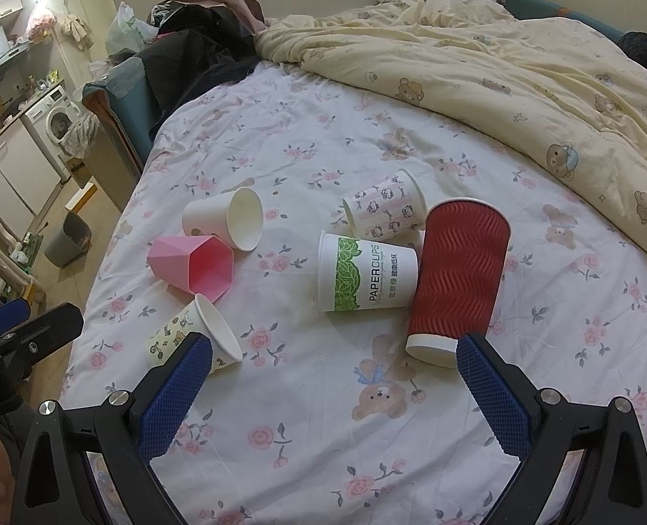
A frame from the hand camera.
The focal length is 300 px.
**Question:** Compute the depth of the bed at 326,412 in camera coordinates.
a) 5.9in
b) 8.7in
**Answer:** b

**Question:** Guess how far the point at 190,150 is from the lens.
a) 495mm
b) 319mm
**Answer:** a

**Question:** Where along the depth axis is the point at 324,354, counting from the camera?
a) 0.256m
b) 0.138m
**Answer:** a

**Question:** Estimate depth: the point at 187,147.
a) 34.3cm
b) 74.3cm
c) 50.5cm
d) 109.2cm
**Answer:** c

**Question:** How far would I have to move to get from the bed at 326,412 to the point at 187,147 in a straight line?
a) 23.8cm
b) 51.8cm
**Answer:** b

